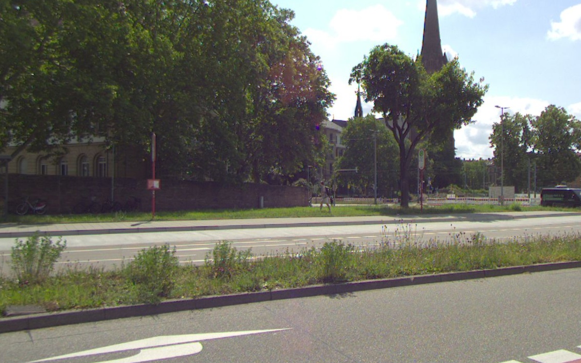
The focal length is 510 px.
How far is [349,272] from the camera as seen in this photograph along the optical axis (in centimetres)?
756

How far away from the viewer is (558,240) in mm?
11557

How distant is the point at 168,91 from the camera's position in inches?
1255

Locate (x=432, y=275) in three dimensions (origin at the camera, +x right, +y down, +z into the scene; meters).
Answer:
(2.26, 1.43, 7.94)

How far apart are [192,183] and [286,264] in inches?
1338

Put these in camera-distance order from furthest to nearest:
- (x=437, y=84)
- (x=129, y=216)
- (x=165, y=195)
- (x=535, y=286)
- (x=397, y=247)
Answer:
(x=165, y=195)
(x=437, y=84)
(x=129, y=216)
(x=397, y=247)
(x=535, y=286)

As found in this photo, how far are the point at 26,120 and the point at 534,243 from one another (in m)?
29.1

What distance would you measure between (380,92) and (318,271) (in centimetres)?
2752

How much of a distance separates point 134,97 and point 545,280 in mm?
26570

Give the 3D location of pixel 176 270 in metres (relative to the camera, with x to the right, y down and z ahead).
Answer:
(-1.66, 1.25, 7.47)

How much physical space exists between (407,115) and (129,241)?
22.9 meters

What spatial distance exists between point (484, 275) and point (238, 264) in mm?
4031

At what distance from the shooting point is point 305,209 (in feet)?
84.9

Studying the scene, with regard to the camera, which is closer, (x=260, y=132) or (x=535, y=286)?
(x=535, y=286)

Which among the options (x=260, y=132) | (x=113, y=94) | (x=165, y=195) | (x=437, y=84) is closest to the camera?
(x=113, y=94)

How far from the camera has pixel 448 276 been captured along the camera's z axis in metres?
8.00

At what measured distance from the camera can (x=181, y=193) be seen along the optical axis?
39878 mm

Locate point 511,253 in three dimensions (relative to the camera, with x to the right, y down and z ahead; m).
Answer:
(4.13, 1.30, 9.31)

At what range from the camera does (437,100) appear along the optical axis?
107 feet

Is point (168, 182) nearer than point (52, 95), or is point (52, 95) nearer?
point (52, 95)

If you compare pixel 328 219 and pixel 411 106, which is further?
pixel 411 106

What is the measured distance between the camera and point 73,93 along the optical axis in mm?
27701

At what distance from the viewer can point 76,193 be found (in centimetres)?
3257
